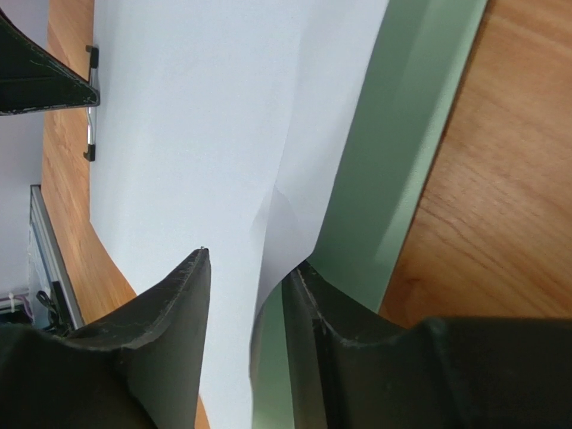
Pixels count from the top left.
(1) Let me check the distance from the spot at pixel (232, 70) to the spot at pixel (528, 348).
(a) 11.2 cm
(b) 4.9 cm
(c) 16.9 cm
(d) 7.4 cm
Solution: (c)
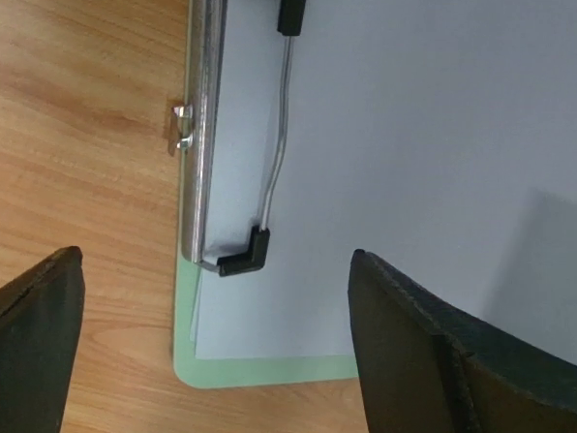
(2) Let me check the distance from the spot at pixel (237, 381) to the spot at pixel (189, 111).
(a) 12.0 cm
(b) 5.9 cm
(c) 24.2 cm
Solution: (a)
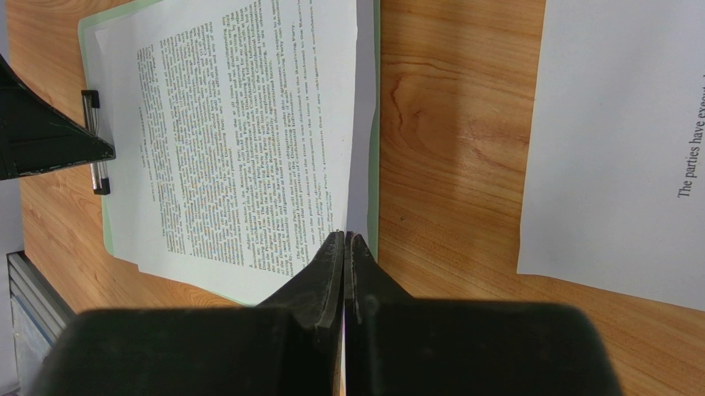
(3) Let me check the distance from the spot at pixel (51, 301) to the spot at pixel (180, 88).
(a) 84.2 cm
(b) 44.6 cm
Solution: (b)
